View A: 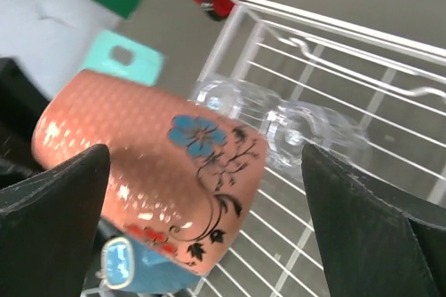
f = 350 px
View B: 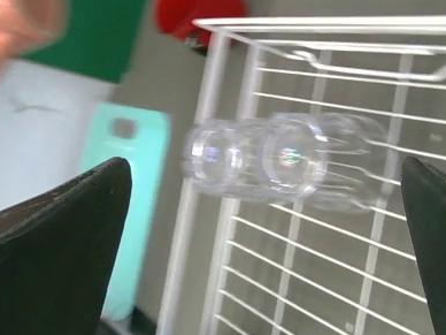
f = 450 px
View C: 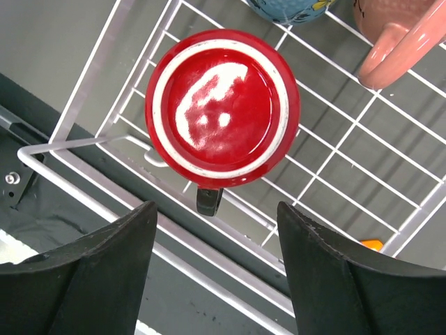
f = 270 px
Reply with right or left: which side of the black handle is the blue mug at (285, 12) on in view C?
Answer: right
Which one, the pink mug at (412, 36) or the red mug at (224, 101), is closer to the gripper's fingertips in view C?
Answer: the red mug
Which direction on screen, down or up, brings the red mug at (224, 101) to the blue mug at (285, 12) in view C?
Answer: up
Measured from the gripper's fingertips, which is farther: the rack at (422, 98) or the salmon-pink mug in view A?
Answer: the rack
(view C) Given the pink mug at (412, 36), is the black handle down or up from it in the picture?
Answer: down
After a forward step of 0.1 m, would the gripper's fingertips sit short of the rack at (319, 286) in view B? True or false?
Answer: false
